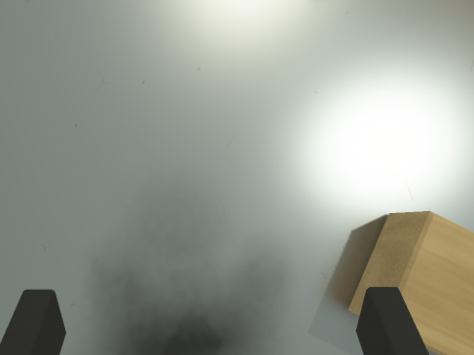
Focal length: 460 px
hand lateral shift for the block @ (451, 290):
Right: 9.3 cm.
gap fingertips the spot at pixel (270, 238):
8.5 cm.
the block @ (451, 290) distance along gripper axis:
3.4 cm.
